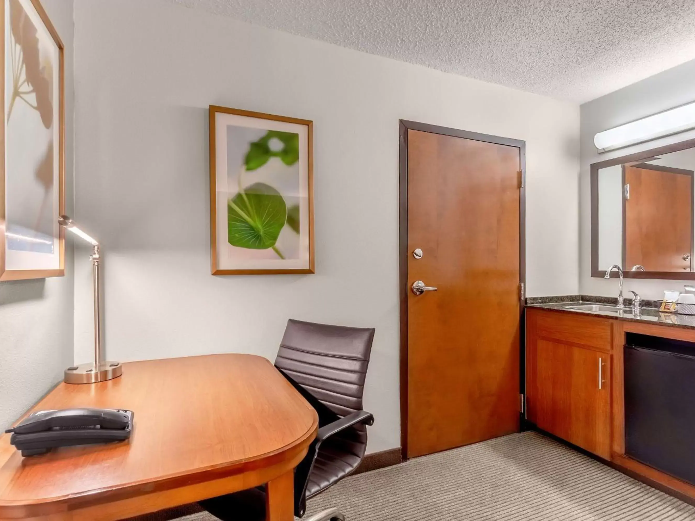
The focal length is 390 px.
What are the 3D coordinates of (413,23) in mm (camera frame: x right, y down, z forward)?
(346, -1230, 2008)

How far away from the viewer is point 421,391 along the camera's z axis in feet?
7.94

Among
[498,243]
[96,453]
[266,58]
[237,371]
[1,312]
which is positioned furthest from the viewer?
[498,243]

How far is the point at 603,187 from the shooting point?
2.83 metres

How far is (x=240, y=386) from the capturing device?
131cm

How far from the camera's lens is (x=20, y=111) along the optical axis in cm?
112

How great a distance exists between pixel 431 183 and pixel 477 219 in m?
0.43

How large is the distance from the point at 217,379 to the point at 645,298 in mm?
2739

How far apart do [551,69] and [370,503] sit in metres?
2.77

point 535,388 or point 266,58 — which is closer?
point 266,58

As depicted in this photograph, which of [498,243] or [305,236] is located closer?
[305,236]

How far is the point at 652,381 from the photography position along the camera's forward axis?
78.5 inches

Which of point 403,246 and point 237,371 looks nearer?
point 237,371

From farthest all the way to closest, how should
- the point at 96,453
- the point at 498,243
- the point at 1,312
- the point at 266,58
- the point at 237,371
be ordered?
1. the point at 498,243
2. the point at 266,58
3. the point at 237,371
4. the point at 1,312
5. the point at 96,453

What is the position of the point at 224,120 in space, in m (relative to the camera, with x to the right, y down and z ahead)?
(-0.61, -0.70, 1.95)

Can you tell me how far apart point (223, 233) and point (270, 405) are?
41.9 inches

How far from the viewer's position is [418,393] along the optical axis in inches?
94.8

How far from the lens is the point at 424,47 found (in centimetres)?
223

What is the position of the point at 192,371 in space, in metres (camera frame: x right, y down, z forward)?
(-0.59, 0.43, 1.51)

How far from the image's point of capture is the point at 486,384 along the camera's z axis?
2.63m

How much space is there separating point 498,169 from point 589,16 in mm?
983

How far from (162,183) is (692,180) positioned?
9.98ft

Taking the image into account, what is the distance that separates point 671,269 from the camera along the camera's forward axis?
2431 millimetres
